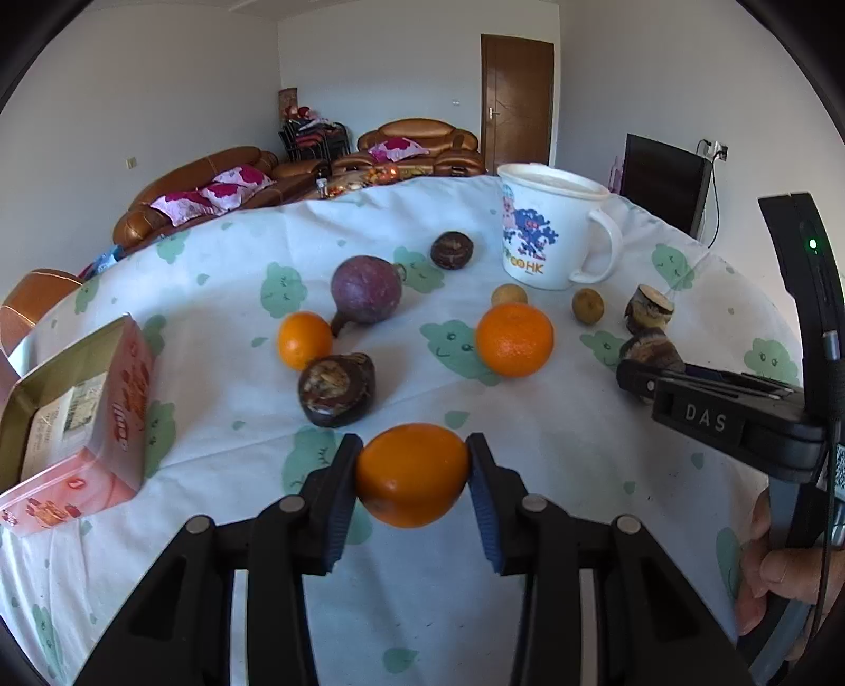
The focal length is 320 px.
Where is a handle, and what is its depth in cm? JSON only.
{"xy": [597, 215], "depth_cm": 20.4}
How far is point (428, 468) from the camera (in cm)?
9.3
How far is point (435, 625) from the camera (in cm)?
9.5
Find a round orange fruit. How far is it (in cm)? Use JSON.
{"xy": [412, 473], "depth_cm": 9.2}
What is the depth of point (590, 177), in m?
2.33
